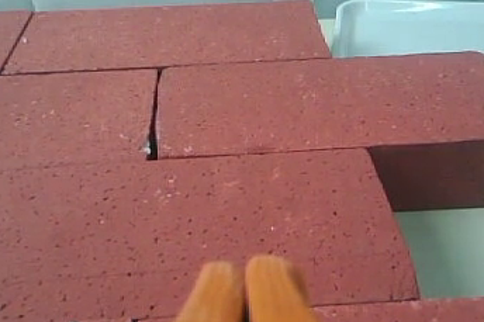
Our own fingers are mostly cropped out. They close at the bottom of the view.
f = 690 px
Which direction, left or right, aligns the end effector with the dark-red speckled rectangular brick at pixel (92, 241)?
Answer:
left
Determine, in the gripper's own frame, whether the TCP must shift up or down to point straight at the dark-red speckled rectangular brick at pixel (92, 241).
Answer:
down
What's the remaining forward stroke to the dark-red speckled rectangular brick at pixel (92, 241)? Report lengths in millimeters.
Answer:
196 millimeters
